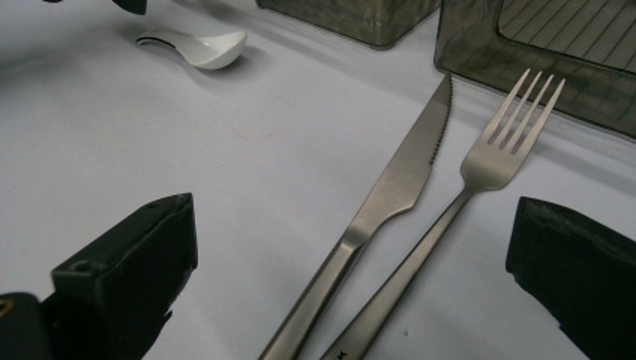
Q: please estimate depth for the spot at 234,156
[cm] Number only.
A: 18.8
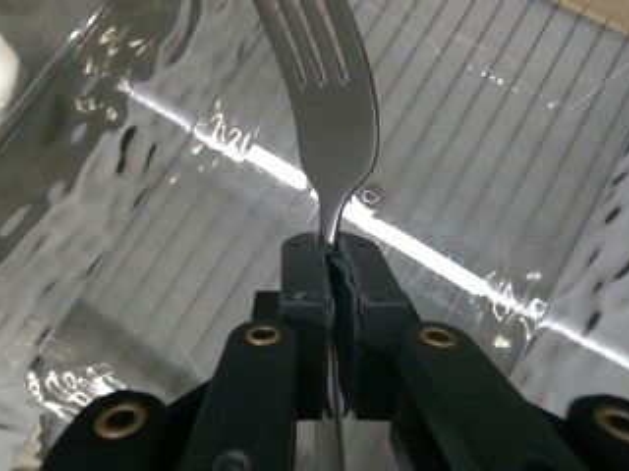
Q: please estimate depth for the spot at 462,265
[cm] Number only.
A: 16.3
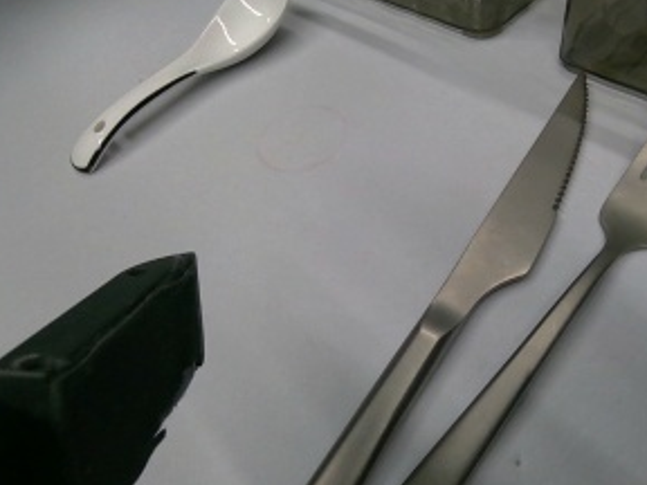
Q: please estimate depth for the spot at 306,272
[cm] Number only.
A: 16.6
